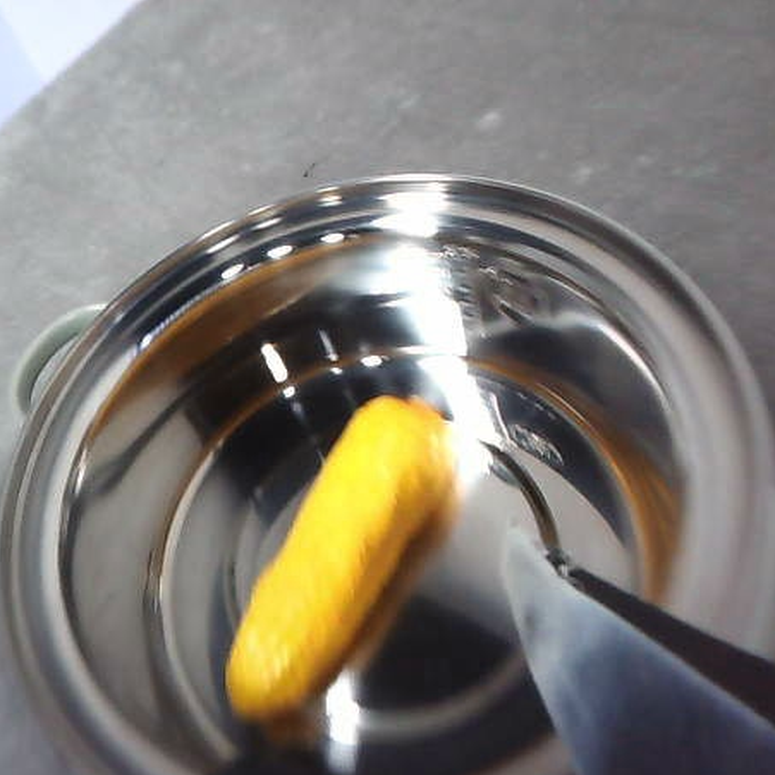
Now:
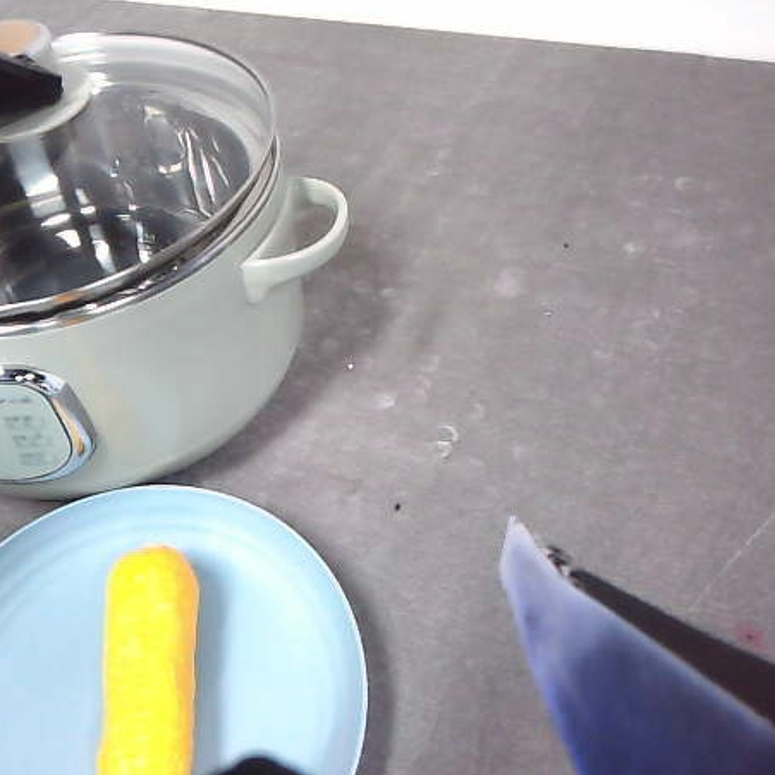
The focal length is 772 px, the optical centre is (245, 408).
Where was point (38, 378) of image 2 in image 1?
out of view
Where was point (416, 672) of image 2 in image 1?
out of view
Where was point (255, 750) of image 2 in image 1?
out of view
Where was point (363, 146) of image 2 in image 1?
out of view
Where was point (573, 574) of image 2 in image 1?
on the gripper
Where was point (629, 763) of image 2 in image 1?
on the gripper
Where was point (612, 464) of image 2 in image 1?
out of view
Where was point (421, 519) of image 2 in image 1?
out of view
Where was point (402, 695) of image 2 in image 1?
out of view
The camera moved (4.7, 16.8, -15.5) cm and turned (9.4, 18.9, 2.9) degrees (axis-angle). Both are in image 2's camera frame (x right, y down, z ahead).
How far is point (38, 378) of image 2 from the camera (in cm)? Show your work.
In image 1: out of view, so can't triangulate
Estimated depth ≈ 33.3 cm
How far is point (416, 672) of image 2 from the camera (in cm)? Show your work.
In image 1: out of view, so can't triangulate
Estimated depth ≈ 33.9 cm
